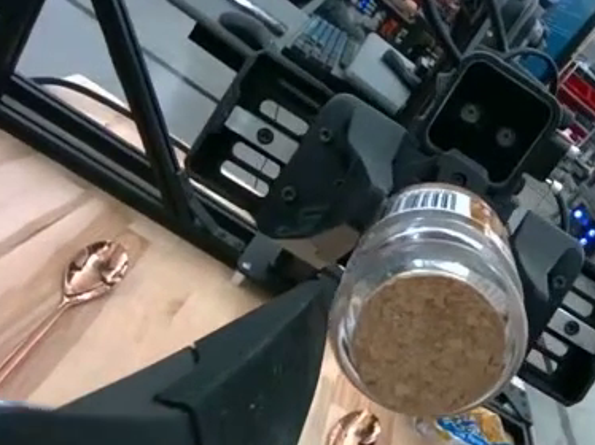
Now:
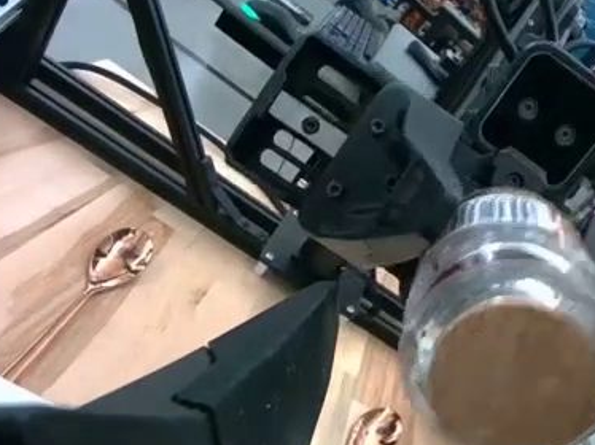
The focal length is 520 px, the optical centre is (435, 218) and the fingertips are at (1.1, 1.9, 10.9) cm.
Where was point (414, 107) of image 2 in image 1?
[358, 116]
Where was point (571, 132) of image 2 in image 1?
[511, 134]
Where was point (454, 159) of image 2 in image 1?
[397, 162]
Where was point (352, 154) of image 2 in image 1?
[303, 161]
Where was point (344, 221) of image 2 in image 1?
[297, 223]
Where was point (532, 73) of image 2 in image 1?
[471, 81]
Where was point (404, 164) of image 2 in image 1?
[347, 168]
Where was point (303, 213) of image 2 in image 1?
[259, 218]
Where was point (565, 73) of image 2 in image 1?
[503, 80]
